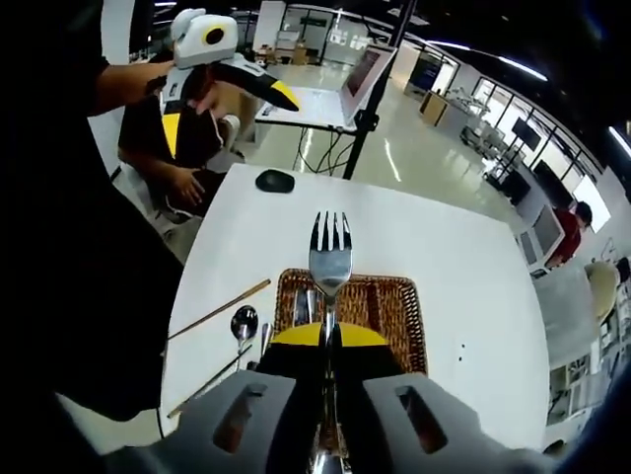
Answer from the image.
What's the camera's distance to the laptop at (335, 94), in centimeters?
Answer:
67.0 cm
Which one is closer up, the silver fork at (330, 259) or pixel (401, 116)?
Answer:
The silver fork at (330, 259)
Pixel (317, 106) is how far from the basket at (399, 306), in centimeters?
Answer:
59.1 cm
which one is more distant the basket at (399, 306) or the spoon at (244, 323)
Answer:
The basket
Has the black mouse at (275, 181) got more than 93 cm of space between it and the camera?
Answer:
No
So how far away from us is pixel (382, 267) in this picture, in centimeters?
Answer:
44.5 cm
